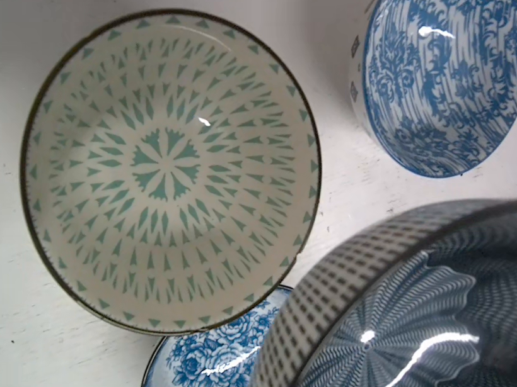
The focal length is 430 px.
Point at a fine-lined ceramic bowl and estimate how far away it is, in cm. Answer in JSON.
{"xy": [169, 151], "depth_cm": 20.7}
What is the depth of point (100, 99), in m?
0.174
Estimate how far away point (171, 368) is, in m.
0.259
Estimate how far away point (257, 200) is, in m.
0.209
